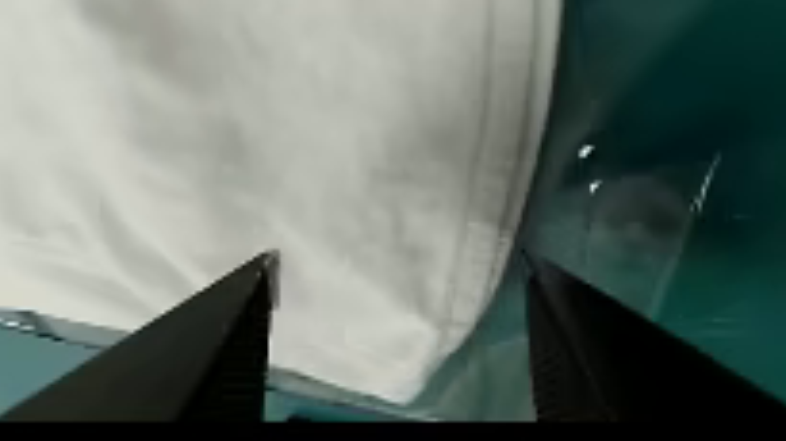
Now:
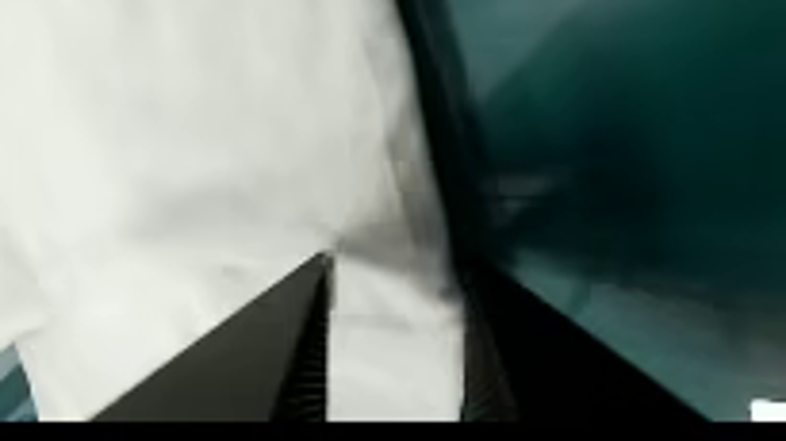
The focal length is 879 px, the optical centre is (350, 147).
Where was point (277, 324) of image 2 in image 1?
on the gripper
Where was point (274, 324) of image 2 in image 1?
on the gripper
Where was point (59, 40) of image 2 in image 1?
out of view
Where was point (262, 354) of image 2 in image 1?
on the gripper
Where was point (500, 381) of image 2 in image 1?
on the gripper
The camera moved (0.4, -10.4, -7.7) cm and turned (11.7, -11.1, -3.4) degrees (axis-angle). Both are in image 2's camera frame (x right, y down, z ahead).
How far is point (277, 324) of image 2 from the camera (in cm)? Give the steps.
Match in image 1: it moves with the camera, so can't triangulate
Estimated depth ≈ 13.3 cm
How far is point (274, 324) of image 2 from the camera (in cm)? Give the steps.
Match in image 1: it moves with the camera, so can't triangulate
Estimated depth ≈ 13.3 cm
